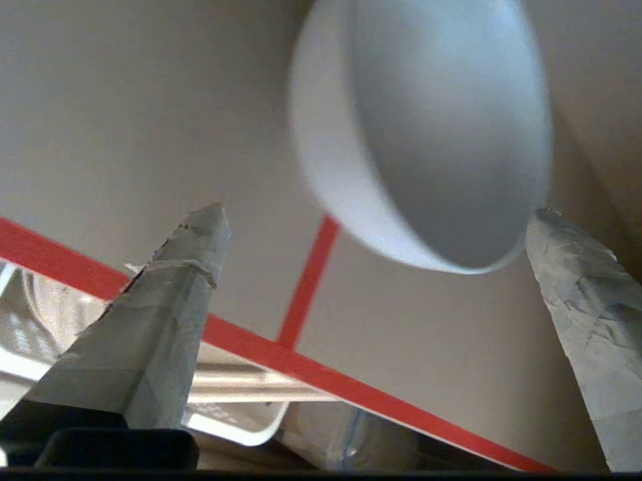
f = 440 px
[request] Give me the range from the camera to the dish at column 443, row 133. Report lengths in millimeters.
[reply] Roughly 177 mm
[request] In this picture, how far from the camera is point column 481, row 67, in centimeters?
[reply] Roughly 17.2 cm
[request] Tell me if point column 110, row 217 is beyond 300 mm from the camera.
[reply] No
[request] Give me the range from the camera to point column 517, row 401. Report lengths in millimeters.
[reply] Roughly 277 mm
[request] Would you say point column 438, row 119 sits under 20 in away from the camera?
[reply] Yes
